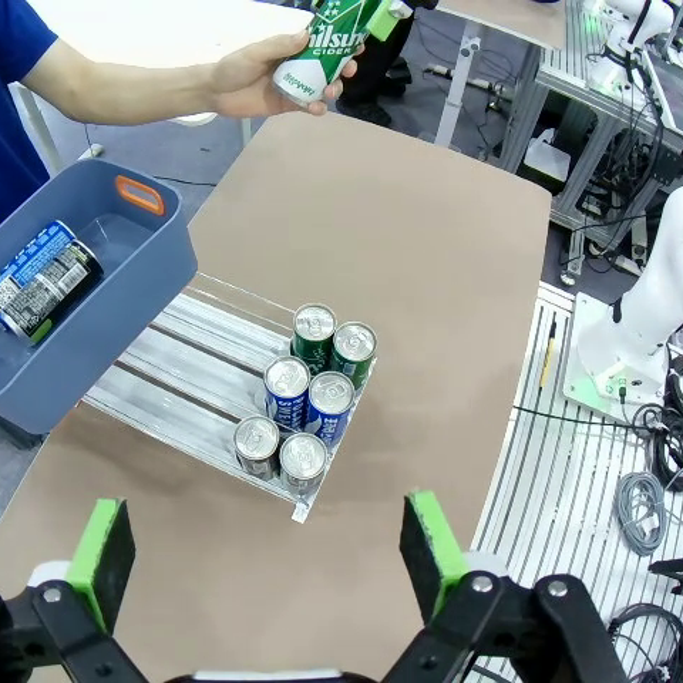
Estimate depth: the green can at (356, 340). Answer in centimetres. Depth: 58.8 centimetres.
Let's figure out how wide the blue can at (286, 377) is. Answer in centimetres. Somewhere near 4.4 centimetres.
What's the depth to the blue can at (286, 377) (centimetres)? Roughly 57.1 centimetres from the viewpoint.
